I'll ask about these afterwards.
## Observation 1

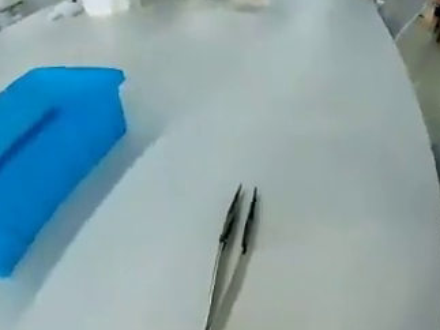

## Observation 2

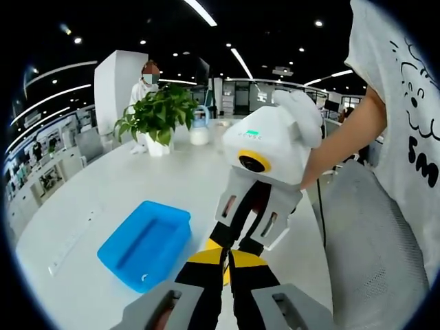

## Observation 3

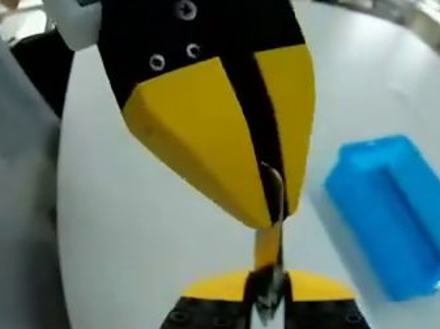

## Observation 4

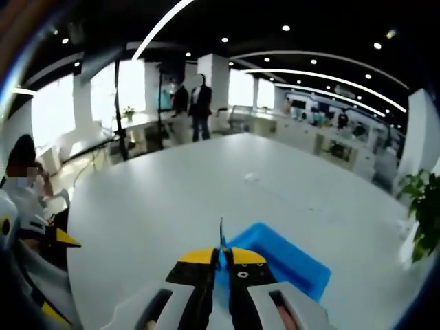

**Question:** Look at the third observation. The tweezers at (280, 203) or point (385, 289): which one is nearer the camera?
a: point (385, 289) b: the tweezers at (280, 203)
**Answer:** b: the tweezers at (280, 203)

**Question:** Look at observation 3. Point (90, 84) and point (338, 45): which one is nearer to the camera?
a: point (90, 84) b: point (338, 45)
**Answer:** a: point (90, 84)

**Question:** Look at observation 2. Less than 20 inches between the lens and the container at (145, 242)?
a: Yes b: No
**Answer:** a: Yes

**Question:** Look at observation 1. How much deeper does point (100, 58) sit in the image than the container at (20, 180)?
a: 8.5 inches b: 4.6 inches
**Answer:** a: 8.5 inches

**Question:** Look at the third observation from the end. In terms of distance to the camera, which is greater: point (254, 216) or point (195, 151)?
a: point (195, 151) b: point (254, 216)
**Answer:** a: point (195, 151)

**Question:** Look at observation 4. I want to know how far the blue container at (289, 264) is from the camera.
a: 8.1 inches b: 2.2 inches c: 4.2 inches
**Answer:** a: 8.1 inches

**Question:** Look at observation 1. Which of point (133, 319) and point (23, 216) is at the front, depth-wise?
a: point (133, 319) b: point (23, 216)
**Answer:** a: point (133, 319)

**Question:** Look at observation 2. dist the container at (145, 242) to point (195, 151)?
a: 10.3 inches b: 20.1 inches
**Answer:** b: 20.1 inches

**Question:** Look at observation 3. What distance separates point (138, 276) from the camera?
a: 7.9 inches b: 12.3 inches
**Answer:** a: 7.9 inches

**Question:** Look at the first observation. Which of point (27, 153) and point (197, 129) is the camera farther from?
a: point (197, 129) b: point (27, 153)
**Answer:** a: point (197, 129)

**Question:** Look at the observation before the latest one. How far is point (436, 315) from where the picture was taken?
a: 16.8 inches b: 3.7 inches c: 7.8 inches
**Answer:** c: 7.8 inches

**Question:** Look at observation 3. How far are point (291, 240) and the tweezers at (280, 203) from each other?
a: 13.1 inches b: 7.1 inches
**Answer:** b: 7.1 inches

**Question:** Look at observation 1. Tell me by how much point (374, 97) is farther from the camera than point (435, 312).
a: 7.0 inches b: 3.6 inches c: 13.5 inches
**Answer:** a: 7.0 inches

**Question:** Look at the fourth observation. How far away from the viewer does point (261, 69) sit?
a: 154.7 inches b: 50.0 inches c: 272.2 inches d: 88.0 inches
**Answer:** a: 154.7 inches

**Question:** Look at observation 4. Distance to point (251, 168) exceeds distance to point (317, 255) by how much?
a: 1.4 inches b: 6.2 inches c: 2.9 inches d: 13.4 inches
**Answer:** d: 13.4 inches

